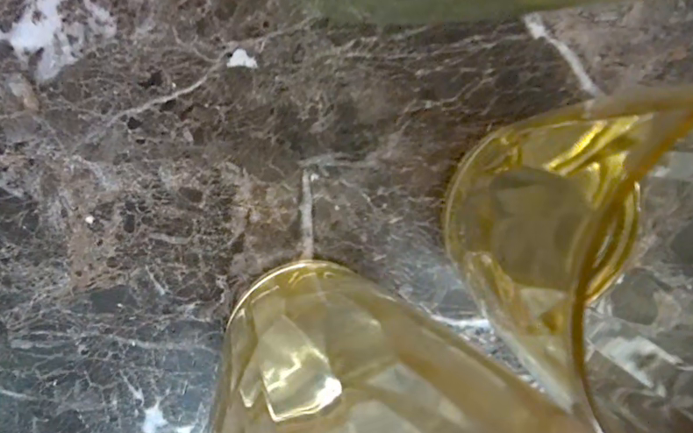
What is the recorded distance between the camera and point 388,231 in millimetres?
210

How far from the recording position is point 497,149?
0.192 meters

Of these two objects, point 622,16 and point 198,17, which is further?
point 622,16

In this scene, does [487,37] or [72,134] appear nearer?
[72,134]

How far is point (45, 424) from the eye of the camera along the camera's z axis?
19.2 centimetres

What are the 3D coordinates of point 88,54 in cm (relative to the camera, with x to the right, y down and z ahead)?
(-8.3, -4.9, 17.6)

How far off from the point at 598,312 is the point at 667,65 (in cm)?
7.9

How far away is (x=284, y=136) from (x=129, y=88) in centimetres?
5.3

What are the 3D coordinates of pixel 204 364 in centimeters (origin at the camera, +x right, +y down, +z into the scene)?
(-5.1, 4.9, 20.2)

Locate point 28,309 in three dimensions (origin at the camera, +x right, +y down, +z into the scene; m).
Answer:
(-0.109, 0.030, 0.184)

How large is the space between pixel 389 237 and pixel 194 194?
0.222 feet

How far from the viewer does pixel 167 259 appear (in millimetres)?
193

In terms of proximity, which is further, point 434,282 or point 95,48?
point 434,282

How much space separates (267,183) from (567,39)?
106 millimetres

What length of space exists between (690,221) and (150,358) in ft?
0.625

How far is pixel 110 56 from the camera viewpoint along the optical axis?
178mm

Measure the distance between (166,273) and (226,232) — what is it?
25 millimetres

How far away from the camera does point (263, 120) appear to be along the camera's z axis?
193mm

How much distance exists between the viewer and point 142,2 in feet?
0.583

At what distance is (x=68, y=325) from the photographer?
0.618 ft

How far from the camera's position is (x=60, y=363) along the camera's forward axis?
7.47 inches
